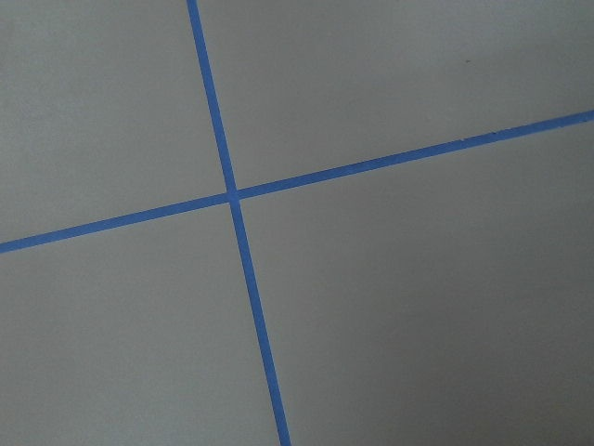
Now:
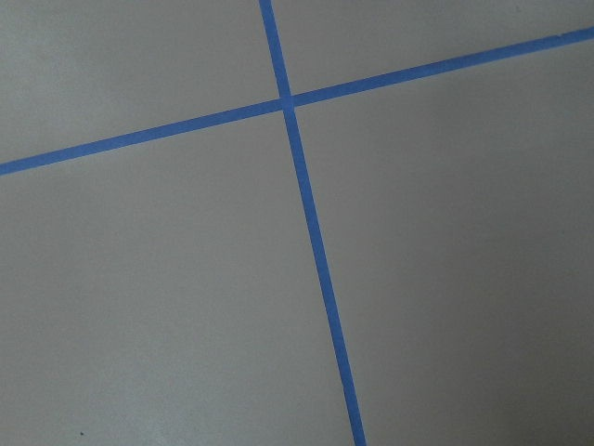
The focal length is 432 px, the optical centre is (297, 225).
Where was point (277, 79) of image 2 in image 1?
[224, 176]
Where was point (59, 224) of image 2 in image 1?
[31, 301]
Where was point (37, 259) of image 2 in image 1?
[9, 332]
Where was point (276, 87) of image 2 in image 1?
[223, 183]
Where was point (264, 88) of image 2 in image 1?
[213, 184]
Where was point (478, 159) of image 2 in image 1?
[397, 244]
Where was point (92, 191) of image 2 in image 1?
[61, 272]
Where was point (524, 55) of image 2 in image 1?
[433, 156]
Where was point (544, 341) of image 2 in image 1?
[462, 407]
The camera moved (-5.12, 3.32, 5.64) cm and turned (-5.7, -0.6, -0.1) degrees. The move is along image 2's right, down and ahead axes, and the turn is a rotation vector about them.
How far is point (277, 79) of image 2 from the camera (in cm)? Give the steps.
Match in image 1: (224, 176)
Lens distortion: small
With the camera's turn undone = (224, 176) rotated by (5.7, 0.6, 0.1) degrees = (228, 132)
Shift in y = 132 − 79 = 53 px
Pixels from centre = 132 − 225 = -93 px
Depth = (focal length × move down − pixels from centre × move ahead) ÷ shift = (432 × 3.32 − (-93) × 5.64) ÷ 53 = (1434.24 − (-524.52)) ÷ 53 = 1958.76 ÷ 53 = 37.0 cm
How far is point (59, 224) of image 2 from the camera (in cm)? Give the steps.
Match in image 1: (31, 301)
Lens distortion: small
With the camera's turn undone = (31, 301) rotated by (5.7, 0.6, 0.1) degrees = (40, 257)
Shift in y = 257 − 224 = 33 px
Pixels from centre = 257 − 225 = 32 px
Depth = (focal length × move down − pixels from centre × move ahead) ÷ shift = (432 × 3.32 − 32 × 5.64) ÷ 33 = (1434.24 − 180.48) ÷ 33 = 1253.76 ÷ 33 = 38.0 cm
